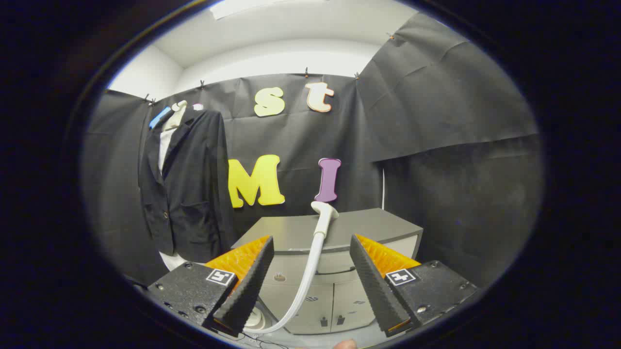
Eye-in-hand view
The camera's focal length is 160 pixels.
How far from the camera would you say the grey cabinet located at (x=368, y=225) is? -> 474 millimetres.
What's the range from the camera to the spot at (x=320, y=235)? -> 348 millimetres.
Is the spot at (x=409, y=113) set back farther from the camera than the steamer hose located at (x=305, y=281)? -> Yes.
Can you tell how far the dark jacket located at (x=187, y=189) is from the camera? -> 367 millimetres.
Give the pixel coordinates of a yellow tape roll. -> The camera can't see the yellow tape roll from here.
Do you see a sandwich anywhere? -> No.
